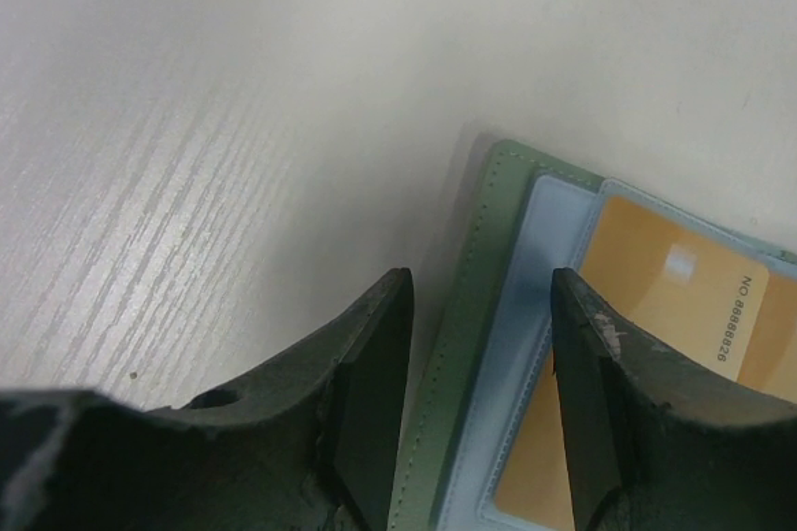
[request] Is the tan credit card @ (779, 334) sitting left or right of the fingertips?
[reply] right
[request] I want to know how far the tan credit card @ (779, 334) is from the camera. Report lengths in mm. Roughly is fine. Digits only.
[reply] 175
